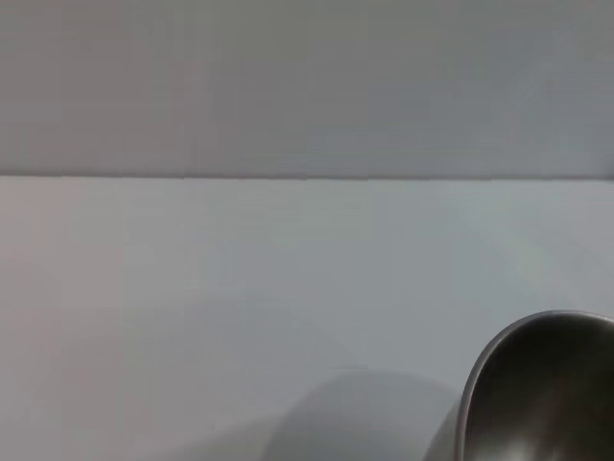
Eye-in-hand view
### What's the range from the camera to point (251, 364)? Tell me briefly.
Measured from the camera, point (251, 364) is 31.3 centimeters away.

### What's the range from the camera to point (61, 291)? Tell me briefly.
Measured from the camera, point (61, 291) is 30.5 centimeters away.

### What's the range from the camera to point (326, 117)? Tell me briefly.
Measured from the camera, point (326, 117) is 39.7 centimeters away.

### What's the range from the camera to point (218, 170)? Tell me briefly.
Measured from the camera, point (218, 170) is 40.2 centimeters away.

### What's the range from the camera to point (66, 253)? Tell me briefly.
Measured from the camera, point (66, 253) is 32.3 centimeters away.

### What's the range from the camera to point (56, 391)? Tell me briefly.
Measured from the camera, point (56, 391) is 26.7 centimeters away.

